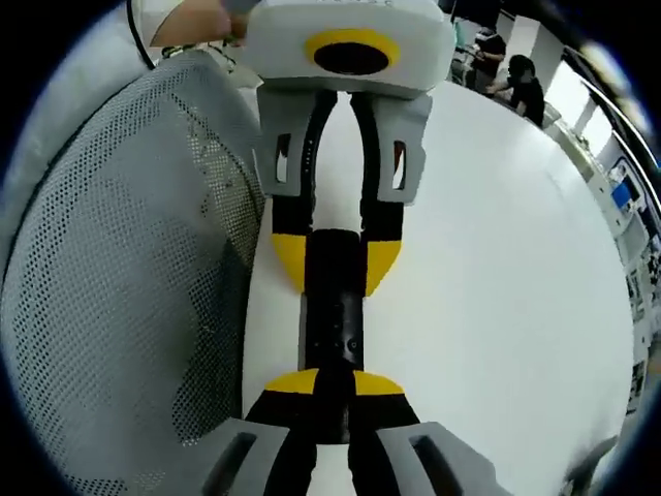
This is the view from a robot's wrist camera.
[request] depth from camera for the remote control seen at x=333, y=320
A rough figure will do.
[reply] 13cm
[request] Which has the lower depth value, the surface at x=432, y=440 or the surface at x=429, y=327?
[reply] the surface at x=432, y=440
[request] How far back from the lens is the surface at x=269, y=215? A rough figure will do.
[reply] 18cm
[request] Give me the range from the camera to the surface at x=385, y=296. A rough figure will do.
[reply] 16cm
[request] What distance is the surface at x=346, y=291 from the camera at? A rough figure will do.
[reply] 14cm
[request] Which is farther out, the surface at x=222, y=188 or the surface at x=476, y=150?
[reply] the surface at x=476, y=150
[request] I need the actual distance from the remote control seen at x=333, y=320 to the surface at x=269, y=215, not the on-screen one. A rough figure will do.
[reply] 11cm
